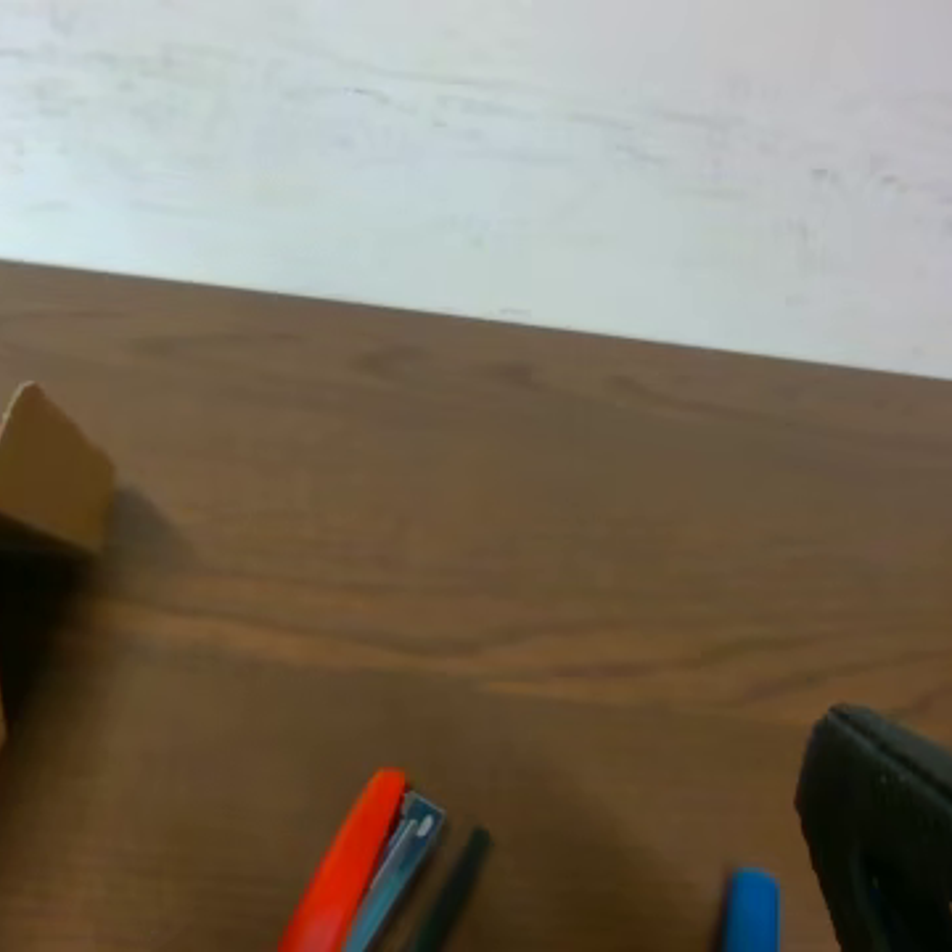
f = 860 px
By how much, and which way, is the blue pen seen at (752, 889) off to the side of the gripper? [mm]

119 mm to the right

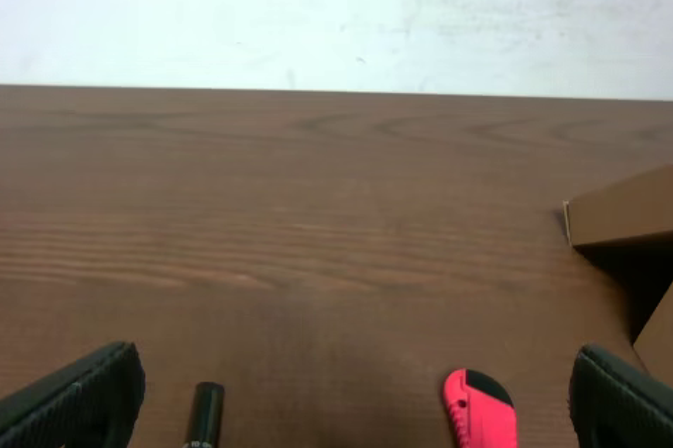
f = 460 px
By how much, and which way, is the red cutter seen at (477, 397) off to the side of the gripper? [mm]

68 mm to the right

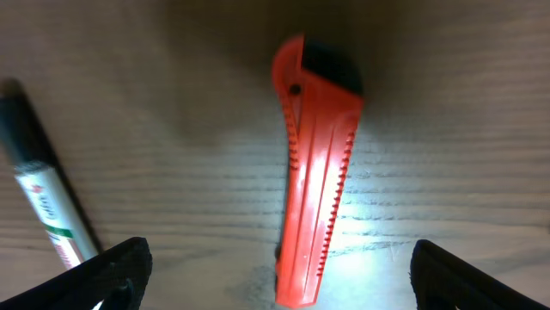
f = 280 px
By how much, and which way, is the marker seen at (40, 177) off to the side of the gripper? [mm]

116 mm to the left

